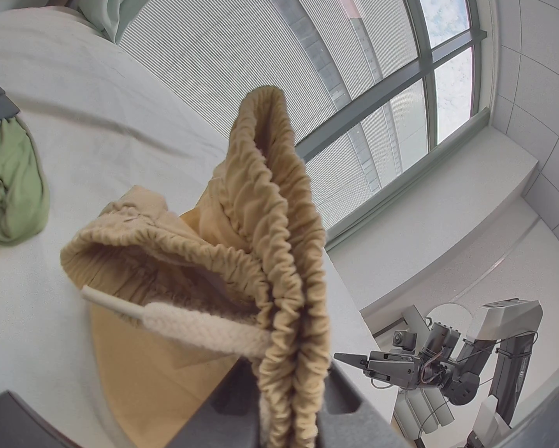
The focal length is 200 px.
Input: I need to know if the surface at (361, 138) is closer than 80 cm to the camera. Reply YES or NO.
Output: NO.
Input: From the camera's point of view, is the surface at (421, 75) or the surface at (410, 271) farther away?
Output: surface at (410, 271)
Input: Depth to the surface at (443, 216), please. Report lengths in cm.
Output: 167
Input: Straight-line distance, the surface at (385, 334) to the surface at (380, 200)? Report lengths in cm.
Output: 166
Input: How far does the surface at (179, 126) lie from the point of view of this shot? Report lengths in cm.
Output: 59
